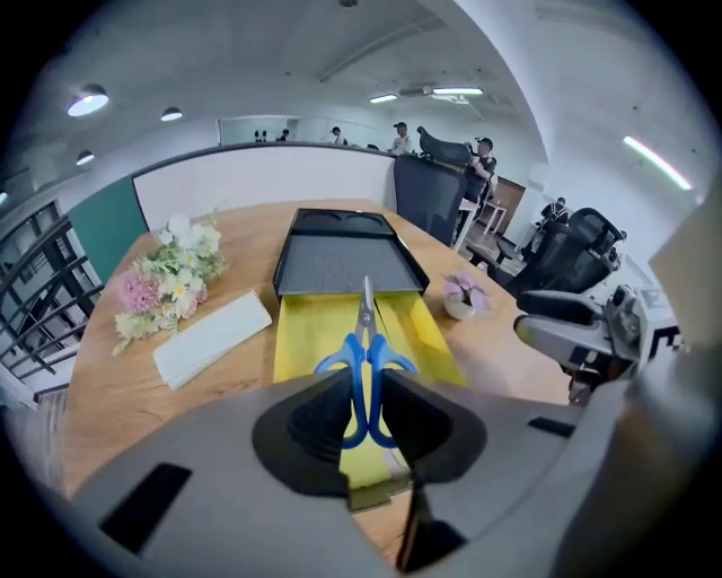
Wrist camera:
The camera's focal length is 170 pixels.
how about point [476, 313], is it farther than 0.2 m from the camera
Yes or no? yes
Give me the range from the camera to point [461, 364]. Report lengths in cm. 22.2 cm
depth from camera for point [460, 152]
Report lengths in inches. 27.5 in
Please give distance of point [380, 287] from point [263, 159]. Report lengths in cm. 62.4 cm
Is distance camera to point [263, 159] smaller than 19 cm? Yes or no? no
